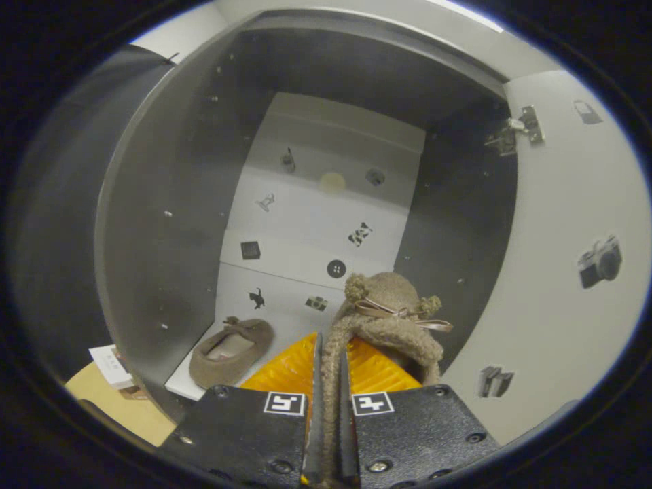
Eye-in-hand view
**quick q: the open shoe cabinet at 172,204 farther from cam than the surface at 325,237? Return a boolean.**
False

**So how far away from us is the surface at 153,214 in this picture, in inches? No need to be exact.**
7

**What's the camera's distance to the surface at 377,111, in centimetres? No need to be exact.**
40

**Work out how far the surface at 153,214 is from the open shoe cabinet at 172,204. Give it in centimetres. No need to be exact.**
3

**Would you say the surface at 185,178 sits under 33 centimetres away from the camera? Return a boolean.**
True

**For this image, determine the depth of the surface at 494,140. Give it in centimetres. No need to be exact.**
19

